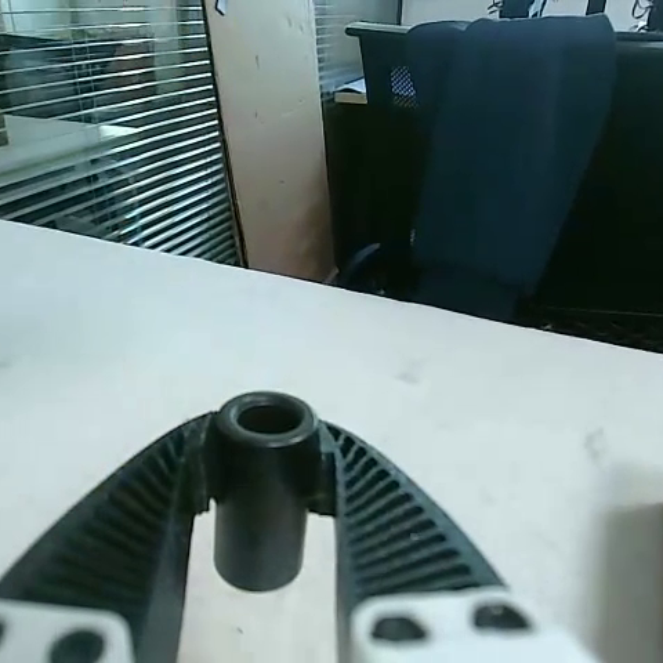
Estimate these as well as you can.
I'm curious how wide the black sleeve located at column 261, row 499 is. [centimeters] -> approximately 2.2 centimeters
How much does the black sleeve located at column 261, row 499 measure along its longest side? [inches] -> approximately 1.7 inches
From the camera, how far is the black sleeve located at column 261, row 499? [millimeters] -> approximately 124 millimeters
